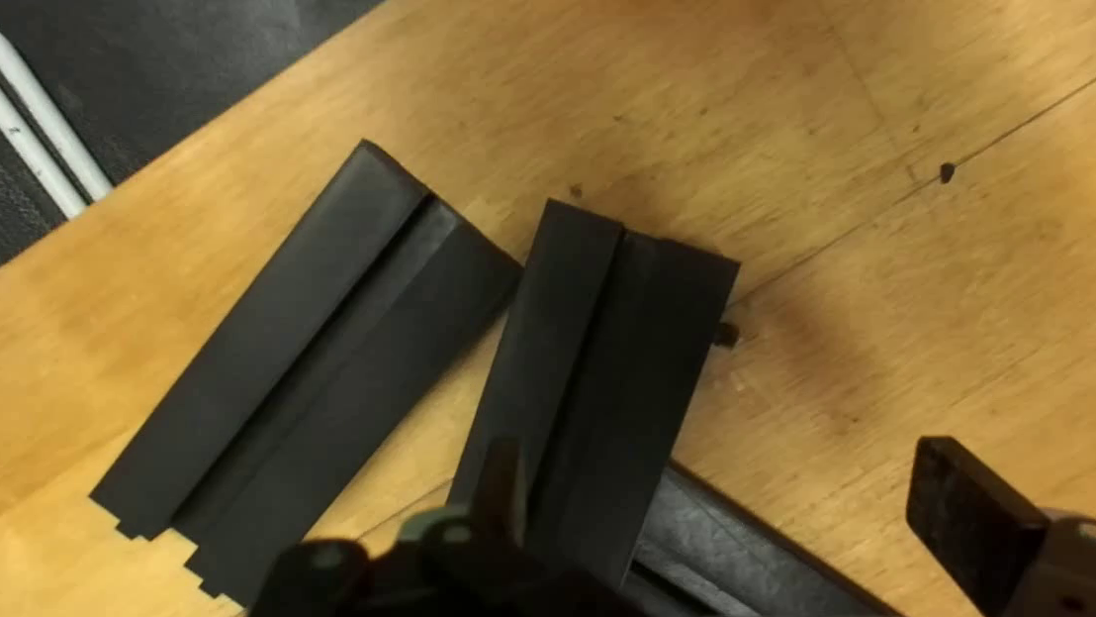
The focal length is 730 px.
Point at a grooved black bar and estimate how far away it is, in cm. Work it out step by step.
Location: (358, 214)
Edges: (119, 520), (397, 164)
Size in pixels = sqrt((397 - 119)^2 + (520 - 164)^2) = 452 px
Real size ≈ 15.0 cm
Depth = focal length * real size / size in pixels = 730 * 15.0 / 452 = 24.2 cm
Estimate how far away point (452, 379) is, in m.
0.248
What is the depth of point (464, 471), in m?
0.238
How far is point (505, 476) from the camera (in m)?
0.136
